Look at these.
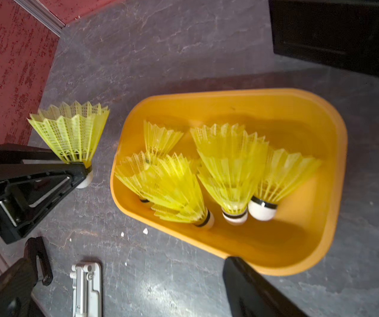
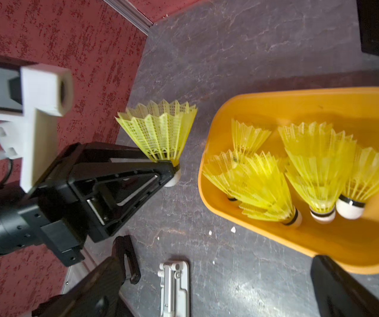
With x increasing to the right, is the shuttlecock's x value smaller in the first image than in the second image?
yes

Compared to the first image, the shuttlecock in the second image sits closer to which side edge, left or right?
right

